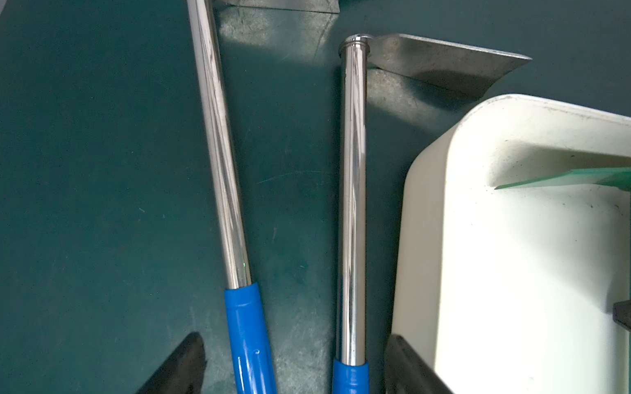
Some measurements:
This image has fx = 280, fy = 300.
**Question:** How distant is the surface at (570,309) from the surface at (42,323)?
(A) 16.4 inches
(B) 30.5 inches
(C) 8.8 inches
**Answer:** A

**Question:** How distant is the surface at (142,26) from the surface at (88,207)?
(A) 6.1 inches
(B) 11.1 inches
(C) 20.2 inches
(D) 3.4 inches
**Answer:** A

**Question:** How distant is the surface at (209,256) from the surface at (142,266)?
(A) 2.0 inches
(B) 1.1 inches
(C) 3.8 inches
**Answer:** A

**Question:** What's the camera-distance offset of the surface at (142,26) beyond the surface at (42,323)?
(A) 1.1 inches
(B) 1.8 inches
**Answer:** B

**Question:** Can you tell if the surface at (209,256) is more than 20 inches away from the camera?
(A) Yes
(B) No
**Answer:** B

